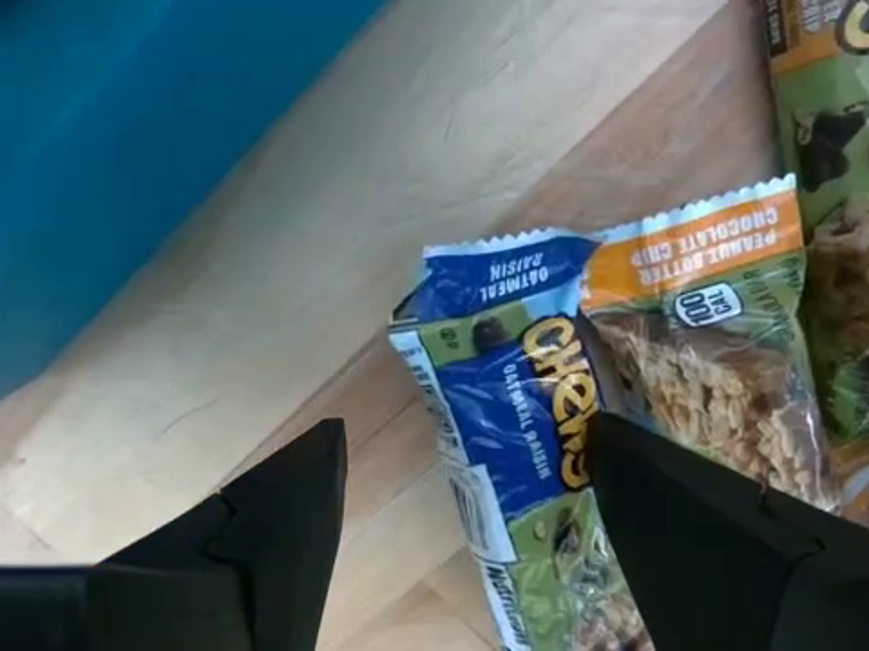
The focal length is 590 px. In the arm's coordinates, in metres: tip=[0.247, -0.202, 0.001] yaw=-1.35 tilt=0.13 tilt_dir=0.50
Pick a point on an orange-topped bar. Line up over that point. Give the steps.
Orange-topped bar: at (705, 335)
Spot straight below the gripper: (464, 434)
Gap right in the image ≈ 0.041 m
Gap up in the image ≈ 0.019 m
Image right, in the arm's axes = (cos(yaw), sin(yaw)) = (cos(-1.35), sin(-1.35)) = (0.219, -0.976)
Image up, in the arm's axes = (-sin(yaw), cos(yaw)) = (0.976, 0.219)
Move = gap right * image right + gap up * image up = 0.041 * (0.219, -0.976) + 0.019 * (0.976, 0.219) = (0.028, -0.036) m
Target = tip + move = (0.247, -0.202) + (0.028, -0.036) = (0.275, -0.238) m
Length of the move = sqrt(0.028^2 + (-0.036)^2) = 0.046 m
Lined up already (within 0.02 m)? 0.046 >= 0.02, so no
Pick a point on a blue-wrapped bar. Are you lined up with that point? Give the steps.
Blue-wrapped bar: at (515, 407)
Spot straight below the gripper: (464, 434)
Gap right in the image ≈ 0.007 m
Gap up in the image ≈ 0.010 m
Image right, in the arm's axes = (cos(yaw), sin(yaw)) = (cos(-1.35), sin(-1.35)) = (0.219, -0.976)
Image up, in the arm's axes = (-sin(yaw), cos(yaw)) = (0.976, 0.219)
Move = gap right * image right + gap up * image up = 0.007 * (0.219, -0.976) + 0.010 * (0.976, 0.219) = (0.011, -0.005) m
Target = tip + move = (0.247, -0.202) + (0.011, -0.005) = (0.258, -0.207) m
Length of the move = sqrt(0.011^2 + (-0.005)^2) = 0.012 m
Lined up (within 0.02 m)? 0.012 < 0.02, so yes
